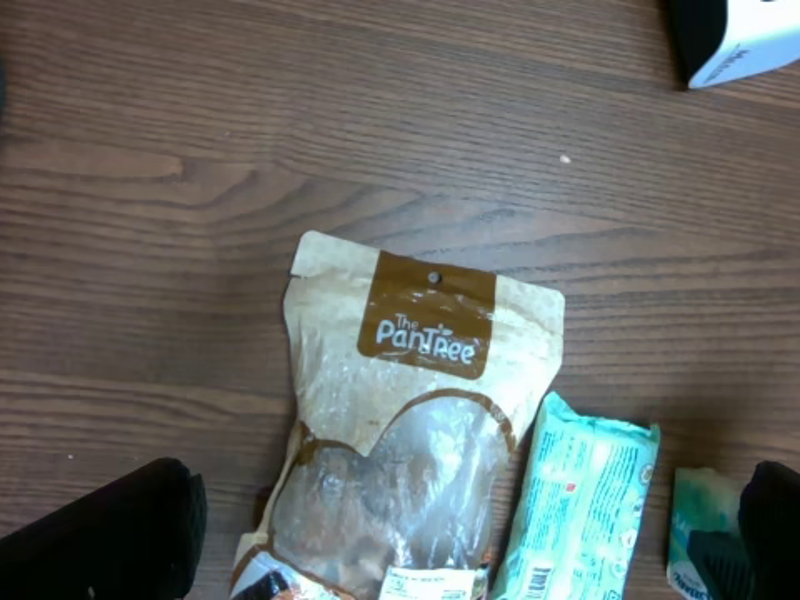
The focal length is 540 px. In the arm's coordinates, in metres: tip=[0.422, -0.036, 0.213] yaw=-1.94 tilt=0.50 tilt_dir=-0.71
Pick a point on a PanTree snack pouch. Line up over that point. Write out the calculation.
PanTree snack pouch: at (429, 340)
Spot straight below the gripper: (386, 370)
Gap right in the image ≈ 0.023 m
Gap up in the image ≈ 0.015 m
Image right, in the arm's axes = (cos(yaw), sin(yaw)) = (cos(-1.94), sin(-1.94)) = (-0.361, -0.933)
Image up, in the arm's axes = (-sin(yaw), cos(yaw)) = (0.933, -0.361)
Move = gap right * image right + gap up * image up = 0.023 * (-0.361, -0.933) + 0.015 * (0.933, -0.361) = (0.006, -0.027) m
Goal = tip + move = (0.422, -0.036) + (0.006, -0.027) = (0.428, -0.063) m
Distance to move = sqrt(0.006^2 + (-0.027)^2) = 0.028 m
Lined up already (within 0.02 m)? 0.028 >= 0.02, so no
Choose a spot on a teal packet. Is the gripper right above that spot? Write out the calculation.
Teal packet: at (592, 459)
Spot straight below the gripper: (386, 370)
Gap right in the image ≈ 0.116 m
Gap up in the image ≈ -0.051 m
Image right, in the arm's axes = (cos(yaw), sin(yaw)) = (cos(-1.94), sin(-1.94)) = (-0.361, -0.933)
Image up, in the arm's axes = (-sin(yaw), cos(yaw)) = (0.933, -0.361)
Move = gap right * image right + gap up * image up = 0.116 * (-0.361, -0.933) + (-0.051) * (0.933, -0.361) = (-0.089, -0.090) m
Goal = tip + move = (0.422, -0.036) + (-0.089, -0.090) = (0.333, -0.126) m
Distance to move = sqrt((-0.089)^2 + (-0.090)^2) = 0.127 m
Lined up (within 0.02 m)? 0.127 >= 0.02, so no
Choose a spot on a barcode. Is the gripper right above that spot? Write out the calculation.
Barcode: at (540, 574)
Spot straight below the gripper: (386, 370)
Gap right in the image ≈ 0.089 m
Gap up in the image ≈ -0.117 m
Image right, in the arm's axes = (cos(yaw), sin(yaw)) = (cos(-1.94), sin(-1.94)) = (-0.361, -0.933)
Image up, in the arm's axes = (-sin(yaw), cos(yaw)) = (0.933, -0.361)
Move = gap right * image right + gap up * image up = 0.089 * (-0.361, -0.933) + (-0.117) * (0.933, -0.361) = (-0.141, -0.041) m
Goal = tip + move = (0.422, -0.036) + (-0.141, -0.041) = (0.281, -0.077) m
Distance to move = sqrt((-0.141)^2 + (-0.041)^2) = 0.147 m
Lined up (within 0.02 m)? 0.147 >= 0.02, so no
